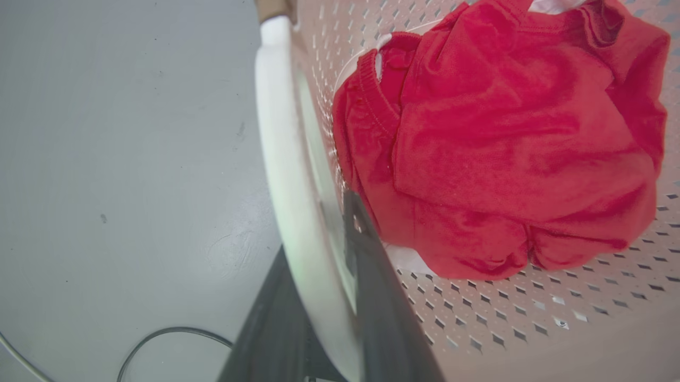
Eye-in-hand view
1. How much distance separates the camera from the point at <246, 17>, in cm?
Around 34.3 cm.
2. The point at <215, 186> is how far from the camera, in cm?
It's 34.4 cm away.
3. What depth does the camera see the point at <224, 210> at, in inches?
Depth: 13.5 in.
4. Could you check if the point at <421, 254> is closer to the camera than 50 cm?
Yes
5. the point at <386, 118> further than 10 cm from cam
Yes
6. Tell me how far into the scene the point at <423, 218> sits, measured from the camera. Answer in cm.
Depth: 21.7 cm.
